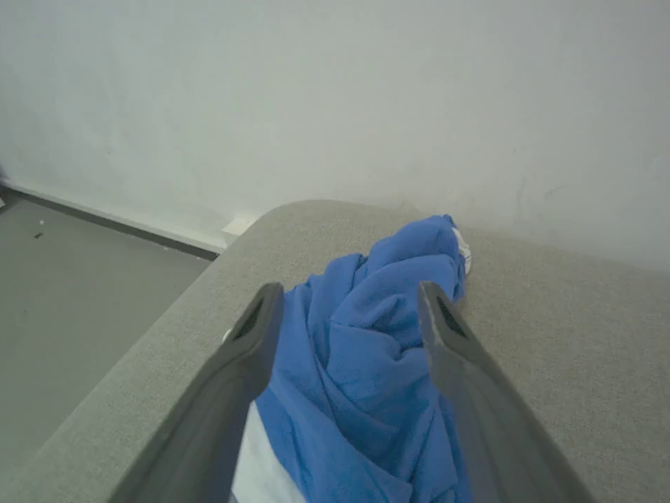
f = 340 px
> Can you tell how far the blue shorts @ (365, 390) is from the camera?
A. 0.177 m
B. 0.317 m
A
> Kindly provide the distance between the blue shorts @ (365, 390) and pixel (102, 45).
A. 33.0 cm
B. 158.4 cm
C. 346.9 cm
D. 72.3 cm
D
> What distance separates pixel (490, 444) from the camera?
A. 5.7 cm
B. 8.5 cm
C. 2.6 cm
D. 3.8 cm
A
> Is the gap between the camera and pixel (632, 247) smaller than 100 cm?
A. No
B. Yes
B
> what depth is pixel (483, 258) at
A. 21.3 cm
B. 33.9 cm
B
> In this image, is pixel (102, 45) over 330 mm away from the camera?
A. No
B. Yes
B
